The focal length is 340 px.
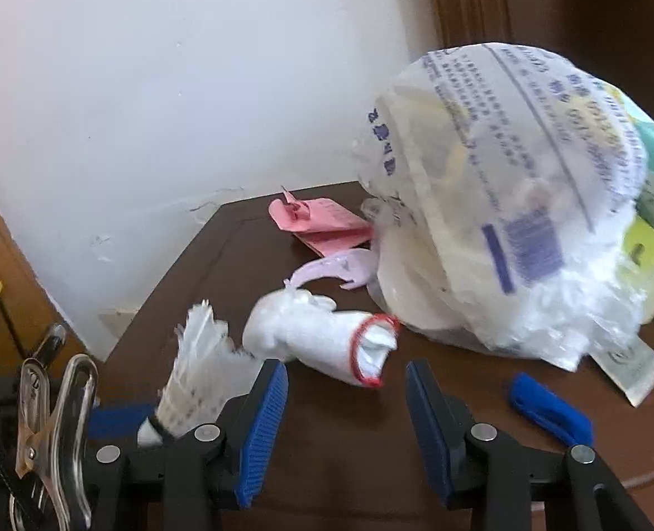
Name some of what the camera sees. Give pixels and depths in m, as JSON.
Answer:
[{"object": "printed plastic bag", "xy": [504, 216], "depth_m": 0.118}, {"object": "white red-rimmed glove", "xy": [324, 336], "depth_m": 0.149}]

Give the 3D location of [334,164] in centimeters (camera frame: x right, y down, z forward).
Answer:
(0.8, -11.1, 36.9)

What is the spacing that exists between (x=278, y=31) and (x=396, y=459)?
1.196ft

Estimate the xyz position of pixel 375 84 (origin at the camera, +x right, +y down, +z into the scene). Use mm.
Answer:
(46, -182, 307)

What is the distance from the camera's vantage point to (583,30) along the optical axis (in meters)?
0.193

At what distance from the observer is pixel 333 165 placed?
0.370 meters

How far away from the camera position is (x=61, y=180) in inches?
17.53

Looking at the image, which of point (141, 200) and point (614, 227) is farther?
point (141, 200)

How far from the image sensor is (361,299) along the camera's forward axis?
215 millimetres

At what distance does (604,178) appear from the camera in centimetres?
9.0

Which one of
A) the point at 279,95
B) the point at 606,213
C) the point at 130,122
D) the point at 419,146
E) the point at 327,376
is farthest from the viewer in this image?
the point at 130,122

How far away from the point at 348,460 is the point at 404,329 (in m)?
0.080

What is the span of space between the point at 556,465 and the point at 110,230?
609 millimetres

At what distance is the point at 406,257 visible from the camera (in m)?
0.187

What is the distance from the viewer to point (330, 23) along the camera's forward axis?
275 millimetres

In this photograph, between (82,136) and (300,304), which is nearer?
(300,304)

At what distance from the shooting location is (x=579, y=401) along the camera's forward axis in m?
0.118

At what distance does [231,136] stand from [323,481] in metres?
0.358
